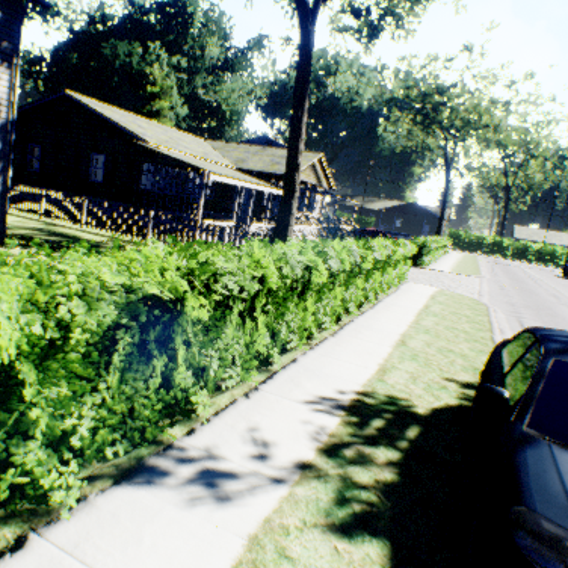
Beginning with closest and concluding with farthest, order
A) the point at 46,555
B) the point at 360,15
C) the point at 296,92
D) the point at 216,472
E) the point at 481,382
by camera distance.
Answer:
the point at 46,555
the point at 216,472
the point at 481,382
the point at 296,92
the point at 360,15

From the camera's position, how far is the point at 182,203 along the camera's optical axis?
2895cm

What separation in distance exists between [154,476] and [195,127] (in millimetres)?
75169

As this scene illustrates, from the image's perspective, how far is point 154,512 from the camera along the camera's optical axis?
11.5ft

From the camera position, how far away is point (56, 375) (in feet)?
10.00

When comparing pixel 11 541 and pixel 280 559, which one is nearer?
pixel 11 541

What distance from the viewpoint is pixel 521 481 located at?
328 centimetres

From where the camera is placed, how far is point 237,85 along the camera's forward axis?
6157cm

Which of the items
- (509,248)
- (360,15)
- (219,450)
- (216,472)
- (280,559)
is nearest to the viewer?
(280,559)

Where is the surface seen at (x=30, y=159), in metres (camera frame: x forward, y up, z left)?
(30.91, 8.33, 16.93)

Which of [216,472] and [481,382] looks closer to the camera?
[216,472]

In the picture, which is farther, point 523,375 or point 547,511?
point 523,375

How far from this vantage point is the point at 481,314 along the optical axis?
15.8 meters

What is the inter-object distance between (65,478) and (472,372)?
24.0ft

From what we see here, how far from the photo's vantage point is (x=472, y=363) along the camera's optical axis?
9.57 metres

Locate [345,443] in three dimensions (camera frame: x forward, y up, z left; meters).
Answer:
(5.22, -1.69, -0.63)

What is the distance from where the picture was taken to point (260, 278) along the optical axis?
21.0 feet

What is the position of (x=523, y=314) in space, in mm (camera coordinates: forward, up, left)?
(18221, -1101, -8561)

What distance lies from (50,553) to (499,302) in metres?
20.2

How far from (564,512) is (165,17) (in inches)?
2906

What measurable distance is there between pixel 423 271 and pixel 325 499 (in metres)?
26.3

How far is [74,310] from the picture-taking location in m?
3.05

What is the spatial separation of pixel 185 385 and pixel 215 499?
50.0 inches
